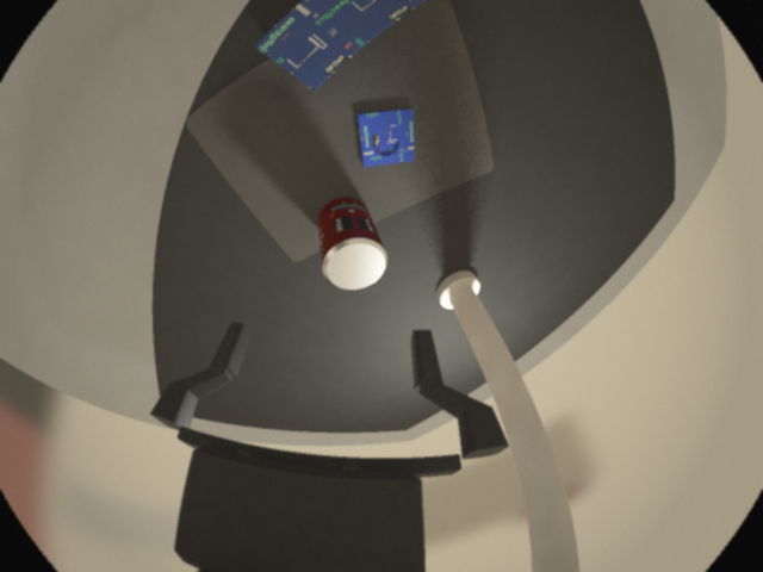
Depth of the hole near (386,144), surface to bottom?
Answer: approx. 0.4 centimeters
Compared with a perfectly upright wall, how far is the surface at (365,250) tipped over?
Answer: approx. 89°
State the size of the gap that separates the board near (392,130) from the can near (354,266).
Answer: approx. 4.7 centimeters
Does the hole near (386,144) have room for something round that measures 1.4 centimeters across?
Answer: yes
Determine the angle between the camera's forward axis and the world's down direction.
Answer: approx. 47°
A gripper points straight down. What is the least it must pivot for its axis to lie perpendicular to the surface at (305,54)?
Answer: approx. 0°
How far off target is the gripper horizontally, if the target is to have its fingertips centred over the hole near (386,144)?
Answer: approx. 9.4 centimeters
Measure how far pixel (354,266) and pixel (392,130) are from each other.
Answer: approx. 17.2 centimeters
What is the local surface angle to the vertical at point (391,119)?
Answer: approx. 90°
